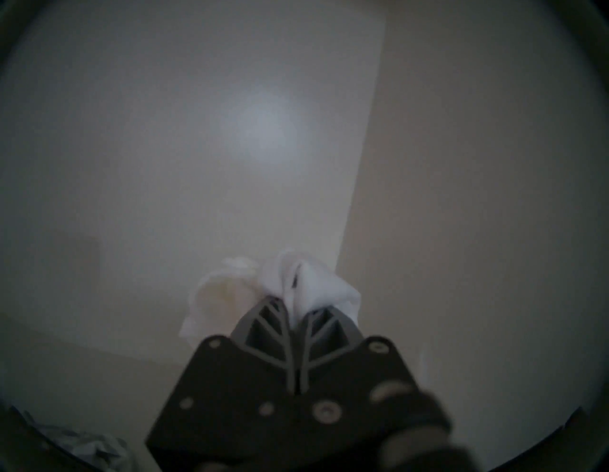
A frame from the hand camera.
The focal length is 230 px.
> Distance from the spot at (410, 180) to the spot at (269, 210) in inches?
~9.6 inches
> distance camera the spot at (90, 125)
Report lengths in inches.
~13.5 inches
> how far apart the spot at (415, 116) and the spot at (90, 125)
Report lengths in inches.
~21.5 inches
> Next, the distance between the spot at (302, 115) and the spot at (466, 315). Report lengths in inches.
~15.3 inches
> I need to know: is the spot at (410, 180) over 8 inches from the camera?
yes
